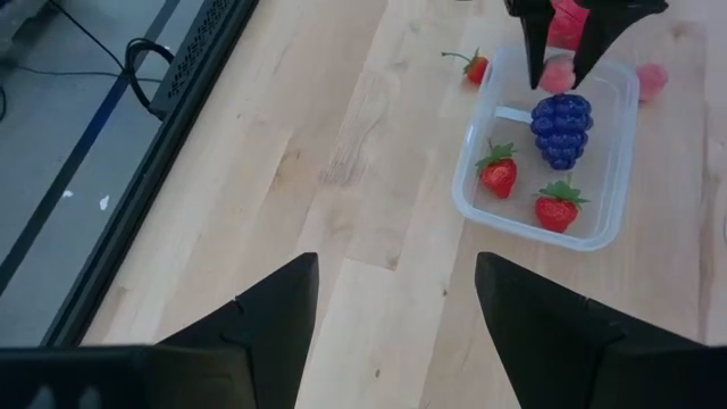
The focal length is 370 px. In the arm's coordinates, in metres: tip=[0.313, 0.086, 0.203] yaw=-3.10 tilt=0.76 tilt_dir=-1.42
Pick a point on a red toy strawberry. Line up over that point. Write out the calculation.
Red toy strawberry: pixel (559, 202)
Where the gripper would land: (405, 332)
Error right in the image ≈ 0.129 m
Error up in the image ≈ 0.097 m
Image right, in the arm's axes = (cos(yaw), sin(yaw)) = (cos(-3.10), sin(-3.10)) = (-0.999, -0.042)
Image up, in the arm's axes = (-sin(yaw), cos(yaw)) = (0.042, -0.999)
Move = error right × image right + error up × image up = 0.129 × (-0.999, -0.042) + 0.097 × (0.042, -0.999) = (-0.125, -0.102) m
Target = tip + move = (0.313, 0.086) + (-0.125, -0.102) = (0.188, -0.016) m
Length of the move = √((-0.125)² + (-0.102)²) = 0.161 m
Already lined up (within 0.02 m)? 0.161 ≥ 0.02, so no
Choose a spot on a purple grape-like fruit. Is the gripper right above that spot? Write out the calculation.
Purple grape-like fruit: pixel (561, 124)
Where the gripper would land: (405, 332)
Error right in the image ≈ 0.137 m
Error up in the image ≈ 0.158 m
Image right, in the arm's axes = (cos(yaw), sin(yaw)) = (cos(-3.10), sin(-3.10)) = (-0.999, -0.042)
Image up, in the arm's axes = (-sin(yaw), cos(yaw)) = (0.042, -0.999)
Move = error right × image right + error up × image up = 0.137 × (-0.999, -0.042) + 0.158 × (0.042, -0.999) = (-0.130, -0.164) m
Target = tip + move = (0.313, 0.086) + (-0.130, -0.164) = (0.183, -0.078) m
Length of the move = √((-0.130)² + (-0.164)²) = 0.209 m
Lined up (within 0.02 m)? 0.209 ≥ 0.02, so no
